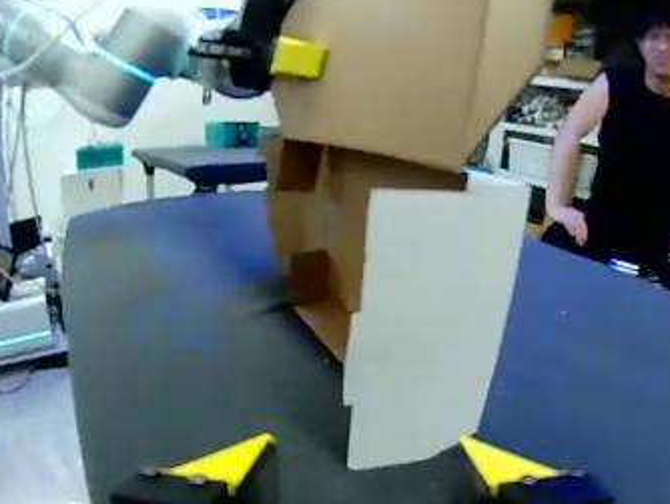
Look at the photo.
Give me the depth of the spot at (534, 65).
12.7 centimetres
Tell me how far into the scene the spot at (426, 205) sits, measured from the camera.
14.9 centimetres
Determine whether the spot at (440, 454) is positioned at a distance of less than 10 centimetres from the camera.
nope
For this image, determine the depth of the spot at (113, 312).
32.5 centimetres
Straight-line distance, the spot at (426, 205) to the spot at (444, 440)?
12.6 centimetres
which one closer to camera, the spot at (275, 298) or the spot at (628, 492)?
the spot at (628, 492)
